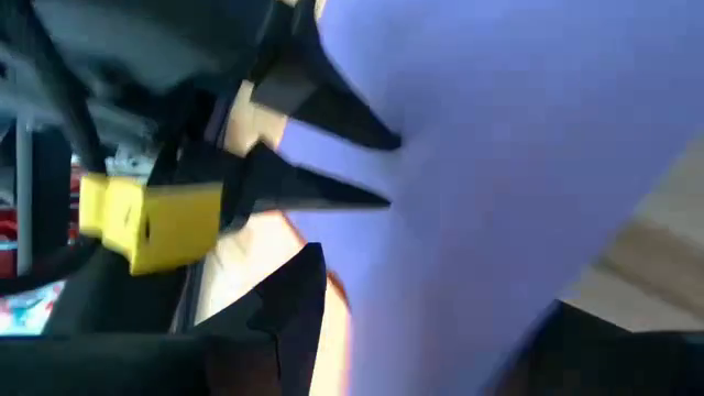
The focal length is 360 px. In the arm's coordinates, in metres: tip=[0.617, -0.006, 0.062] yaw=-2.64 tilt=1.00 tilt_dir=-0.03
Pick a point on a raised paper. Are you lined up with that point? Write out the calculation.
Raised paper: at (506, 220)
Where the gripper would land, going straight down: (486, 253)
Gap right in the picture ≈ 0.009 m
Gap up in the picture ≈ 0.012 m
Picture right, in the arm's axes = (cos(yaw), sin(yaw)) = (cos(-2.64), sin(-2.64)) = (-0.877, -0.481)
Picture up, in the arm's axes = (-sin(yaw), cos(yaw)) = (0.481, -0.877)
Move = gap right × picture right + gap up × picture up = 0.009 × (-0.877, -0.481) + 0.012 × (0.481, -0.877) = (-0.002, -0.015) m
New position = tip + move = (0.617, -0.006) + (-0.002, -0.015) = (0.615, -0.021) m
Length of the move = √((-0.002)² + (-0.015)²) = 0.015 m
Lined up (within 0.02 m)? 0.015 < 0.02, so yes
